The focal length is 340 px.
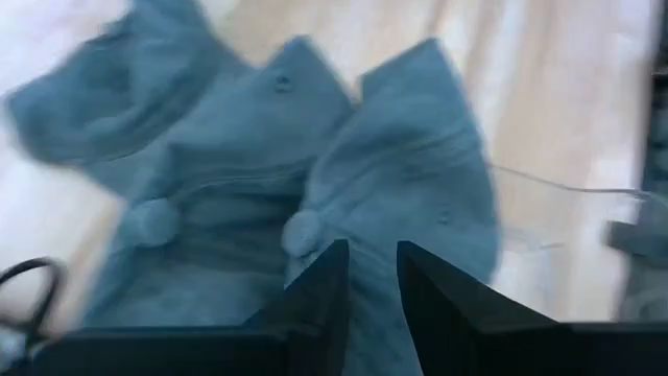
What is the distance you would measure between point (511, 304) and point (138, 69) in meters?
0.29

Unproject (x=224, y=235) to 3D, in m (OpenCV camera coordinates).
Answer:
(-0.082, 0.032, 0.248)

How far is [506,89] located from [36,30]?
44.0 centimetres

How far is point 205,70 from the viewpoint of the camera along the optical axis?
270 millimetres

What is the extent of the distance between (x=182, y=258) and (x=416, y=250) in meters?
0.21

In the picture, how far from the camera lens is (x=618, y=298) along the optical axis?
0.878ft

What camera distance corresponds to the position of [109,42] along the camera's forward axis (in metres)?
0.27

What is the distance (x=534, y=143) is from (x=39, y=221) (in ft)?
1.38

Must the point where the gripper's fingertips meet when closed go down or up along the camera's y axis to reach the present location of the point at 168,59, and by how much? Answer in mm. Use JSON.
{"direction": "up", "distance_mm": 122}

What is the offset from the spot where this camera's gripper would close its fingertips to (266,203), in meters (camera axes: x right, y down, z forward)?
(-0.061, -0.011, 0.138)

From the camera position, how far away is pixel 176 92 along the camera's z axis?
0.861 feet

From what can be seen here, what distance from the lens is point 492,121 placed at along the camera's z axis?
0.31 metres

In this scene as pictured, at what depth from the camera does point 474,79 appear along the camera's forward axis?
1.044ft

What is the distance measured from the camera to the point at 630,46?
33.8 centimetres

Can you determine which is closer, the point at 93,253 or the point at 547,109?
the point at 93,253

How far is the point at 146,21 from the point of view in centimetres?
25.8

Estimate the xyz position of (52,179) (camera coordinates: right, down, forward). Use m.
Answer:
(-0.232, -0.010, 0.273)

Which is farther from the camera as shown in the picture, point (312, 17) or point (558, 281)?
point (312, 17)

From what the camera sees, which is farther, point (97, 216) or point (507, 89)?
point (507, 89)

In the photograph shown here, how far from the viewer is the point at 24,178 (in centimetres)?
27.3

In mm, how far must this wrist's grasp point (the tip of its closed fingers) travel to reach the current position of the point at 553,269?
233

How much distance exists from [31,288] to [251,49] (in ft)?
0.86

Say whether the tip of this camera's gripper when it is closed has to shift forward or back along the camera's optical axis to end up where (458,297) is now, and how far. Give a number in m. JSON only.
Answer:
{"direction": "back", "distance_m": 0.043}

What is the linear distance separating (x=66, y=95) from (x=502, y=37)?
388 mm

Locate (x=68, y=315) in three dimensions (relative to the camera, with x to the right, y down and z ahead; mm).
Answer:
(-194, 90, 242)
